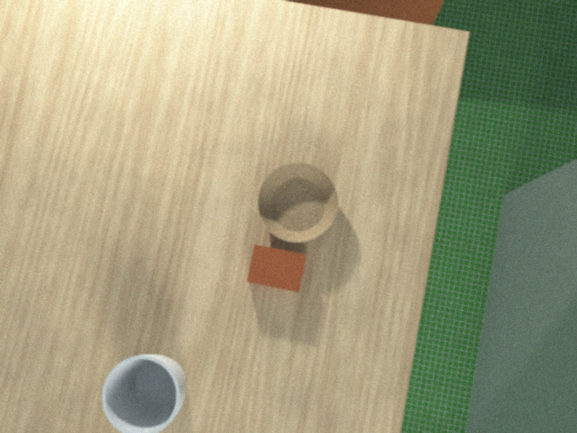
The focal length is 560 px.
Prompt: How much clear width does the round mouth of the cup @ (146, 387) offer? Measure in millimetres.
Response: 76

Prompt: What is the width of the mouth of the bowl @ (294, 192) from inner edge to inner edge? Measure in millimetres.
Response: 93

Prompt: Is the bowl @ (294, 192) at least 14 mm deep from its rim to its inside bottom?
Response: Yes

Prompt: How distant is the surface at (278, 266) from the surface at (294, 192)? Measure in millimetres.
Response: 95

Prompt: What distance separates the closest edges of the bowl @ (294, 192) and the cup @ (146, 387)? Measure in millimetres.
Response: 183

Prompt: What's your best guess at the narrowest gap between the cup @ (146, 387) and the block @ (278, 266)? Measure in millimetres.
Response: 121

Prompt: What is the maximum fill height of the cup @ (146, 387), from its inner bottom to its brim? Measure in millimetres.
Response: 70

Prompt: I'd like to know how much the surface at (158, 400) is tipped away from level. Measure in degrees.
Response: 0

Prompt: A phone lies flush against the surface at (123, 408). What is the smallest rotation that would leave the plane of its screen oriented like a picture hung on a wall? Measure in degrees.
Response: 7

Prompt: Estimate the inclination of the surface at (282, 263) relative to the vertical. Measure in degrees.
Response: 90

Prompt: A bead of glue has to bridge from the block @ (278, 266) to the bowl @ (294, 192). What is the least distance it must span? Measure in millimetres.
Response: 11

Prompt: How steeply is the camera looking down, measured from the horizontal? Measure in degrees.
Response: 82

